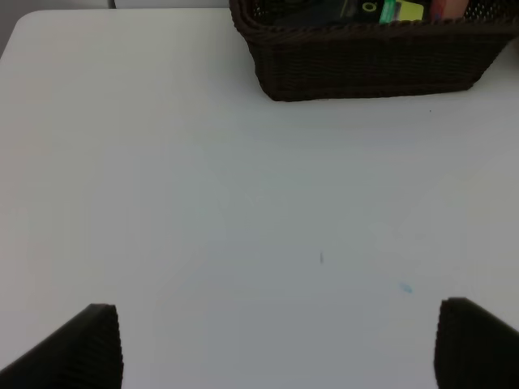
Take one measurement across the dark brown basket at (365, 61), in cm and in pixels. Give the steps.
Actual size: about 24.5 cm
Edges: (250, 50), (500, 50)
Size in the image = 500 - 250 = 250 px
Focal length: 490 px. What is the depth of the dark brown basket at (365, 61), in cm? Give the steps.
Depth = focal length * actual size / size in the image = 490 * 24.5 / 250 = 48.0 cm
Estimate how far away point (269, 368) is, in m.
0.369
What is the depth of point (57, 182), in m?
0.467
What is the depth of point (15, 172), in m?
0.473
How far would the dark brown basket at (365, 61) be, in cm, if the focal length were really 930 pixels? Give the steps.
Depth = focal length * actual size / size in the image = 930 * 24.5 / 250 = 91.1 cm
